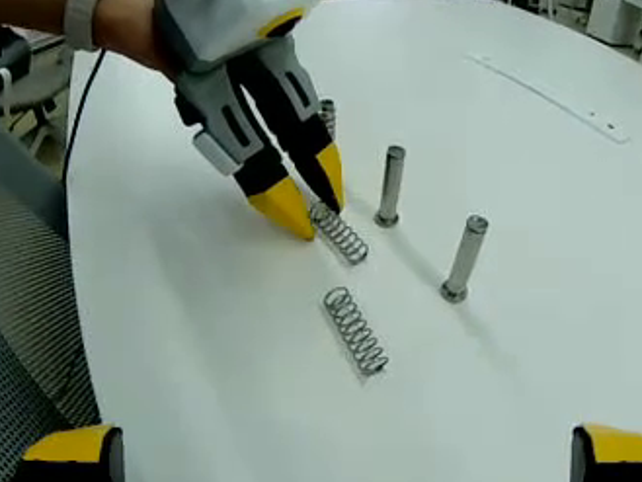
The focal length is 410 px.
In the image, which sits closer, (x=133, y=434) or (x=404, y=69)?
(x=133, y=434)

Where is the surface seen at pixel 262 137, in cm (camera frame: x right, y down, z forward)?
(-3.6, -6.3, 24.4)

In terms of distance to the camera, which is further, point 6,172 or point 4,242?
point 6,172

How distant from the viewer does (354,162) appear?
349 mm

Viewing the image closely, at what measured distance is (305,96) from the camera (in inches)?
10.29

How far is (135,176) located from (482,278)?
11.61 inches

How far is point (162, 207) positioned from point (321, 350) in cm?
17.4

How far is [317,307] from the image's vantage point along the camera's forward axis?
24.1 cm

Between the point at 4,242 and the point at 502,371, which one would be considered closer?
the point at 502,371

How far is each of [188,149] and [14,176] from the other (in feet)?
0.561

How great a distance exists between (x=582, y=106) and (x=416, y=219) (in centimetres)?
39.2

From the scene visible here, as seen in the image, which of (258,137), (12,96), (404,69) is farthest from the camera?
(12,96)

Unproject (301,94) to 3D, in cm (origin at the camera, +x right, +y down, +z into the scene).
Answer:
(-1.4, -9.6, 26.0)

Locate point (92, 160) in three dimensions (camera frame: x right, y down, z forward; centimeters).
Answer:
(-22.7, -7.8, 35.9)

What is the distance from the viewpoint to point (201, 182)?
33.1 centimetres

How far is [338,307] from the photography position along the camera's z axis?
0.761 feet

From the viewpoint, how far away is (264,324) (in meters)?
0.232

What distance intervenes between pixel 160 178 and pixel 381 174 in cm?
18.9

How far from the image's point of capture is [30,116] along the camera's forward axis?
2022 millimetres

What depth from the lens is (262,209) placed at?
26.1 centimetres

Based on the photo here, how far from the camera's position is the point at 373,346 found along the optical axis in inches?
8.35

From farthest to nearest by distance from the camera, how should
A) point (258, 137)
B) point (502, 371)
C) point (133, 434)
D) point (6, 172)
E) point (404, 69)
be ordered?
point (404, 69)
point (6, 172)
point (258, 137)
point (502, 371)
point (133, 434)

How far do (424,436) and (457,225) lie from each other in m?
0.163
